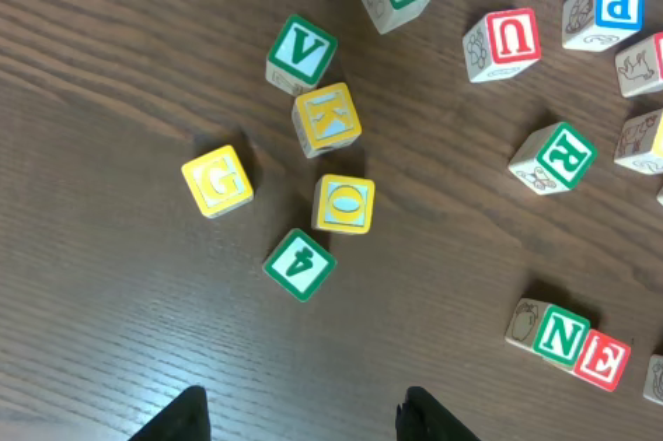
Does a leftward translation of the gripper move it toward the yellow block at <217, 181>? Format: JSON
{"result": true}
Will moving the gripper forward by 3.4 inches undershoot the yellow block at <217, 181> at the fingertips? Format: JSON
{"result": true}
